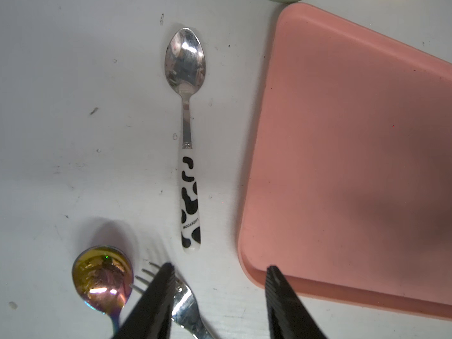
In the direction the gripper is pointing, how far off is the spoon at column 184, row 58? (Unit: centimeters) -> 14.9
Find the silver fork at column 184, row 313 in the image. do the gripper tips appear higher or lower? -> higher
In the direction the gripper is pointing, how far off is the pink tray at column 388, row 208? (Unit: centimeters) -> 11.6
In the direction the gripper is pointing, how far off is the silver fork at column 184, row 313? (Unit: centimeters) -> 3.8
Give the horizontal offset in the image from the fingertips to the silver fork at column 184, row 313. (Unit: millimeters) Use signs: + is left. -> 31
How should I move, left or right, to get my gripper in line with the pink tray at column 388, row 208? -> right
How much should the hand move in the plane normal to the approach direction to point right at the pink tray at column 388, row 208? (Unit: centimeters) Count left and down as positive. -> -17.8, 6.6
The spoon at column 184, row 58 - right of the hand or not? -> no
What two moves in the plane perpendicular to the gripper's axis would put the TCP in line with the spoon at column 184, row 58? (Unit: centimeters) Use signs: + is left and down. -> 3.5, -7.1
